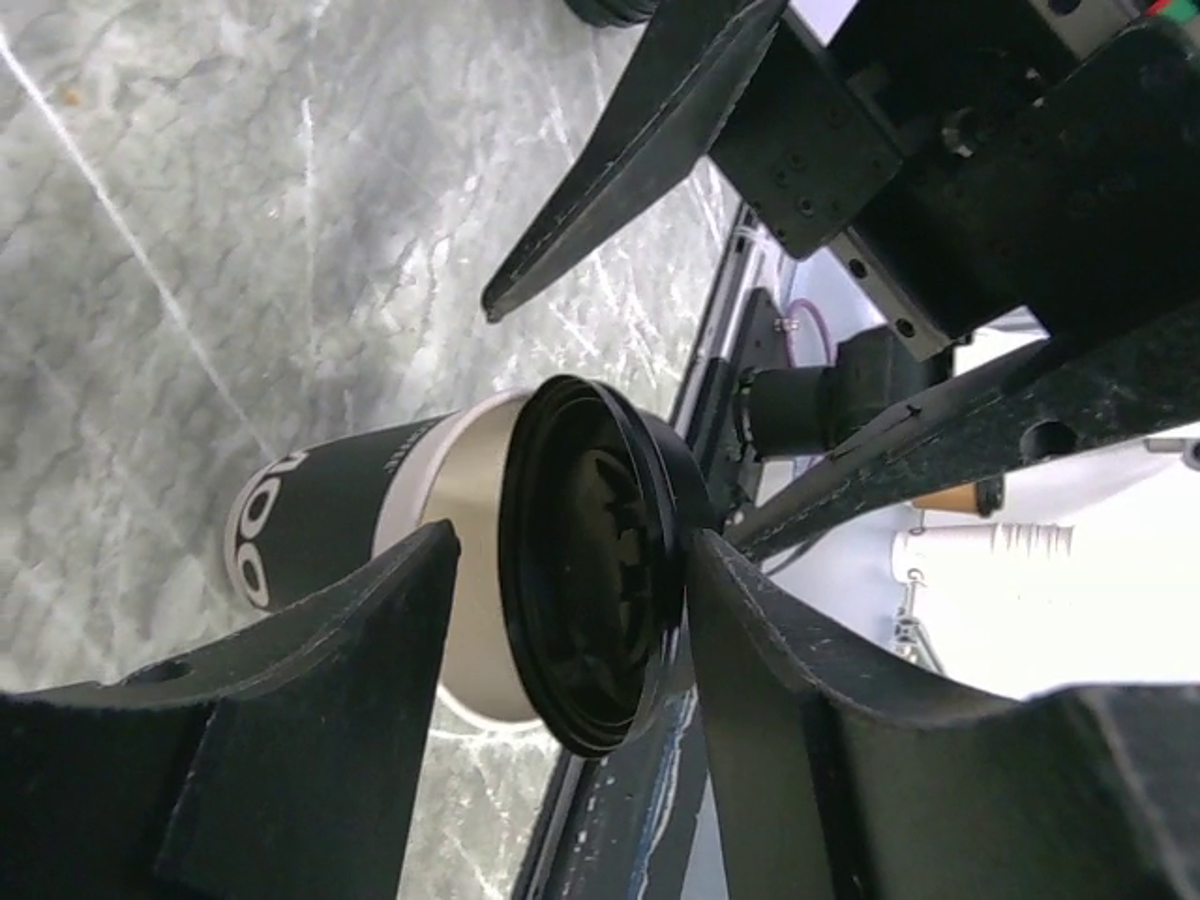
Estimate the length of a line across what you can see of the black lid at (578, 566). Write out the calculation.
Actual size ~ 4.1 cm
Edges: (498, 543), (682, 596)
Size in the image = sqrt((682 - 498)**2 + (596 - 543)**2) = 191 px
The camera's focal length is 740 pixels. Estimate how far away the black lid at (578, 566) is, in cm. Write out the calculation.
Depth = focal length * actual size / size in the image = 740 * 4.1 / 191 = 15.9 cm
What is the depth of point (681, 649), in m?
0.148
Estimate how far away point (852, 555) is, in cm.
73.8
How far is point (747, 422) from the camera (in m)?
0.510
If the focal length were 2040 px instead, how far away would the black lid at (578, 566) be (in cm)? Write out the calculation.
Depth = focal length * actual size / size in the image = 2040 * 4.1 / 191 = 43.8 cm
